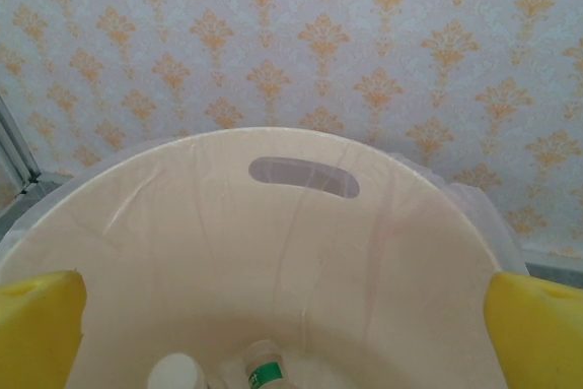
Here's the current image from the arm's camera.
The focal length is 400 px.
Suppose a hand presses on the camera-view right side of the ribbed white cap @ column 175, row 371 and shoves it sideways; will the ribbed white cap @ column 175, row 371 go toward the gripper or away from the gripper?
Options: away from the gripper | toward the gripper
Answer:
away from the gripper
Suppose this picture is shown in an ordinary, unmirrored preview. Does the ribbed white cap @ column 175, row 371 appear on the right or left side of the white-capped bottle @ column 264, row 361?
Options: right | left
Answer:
left
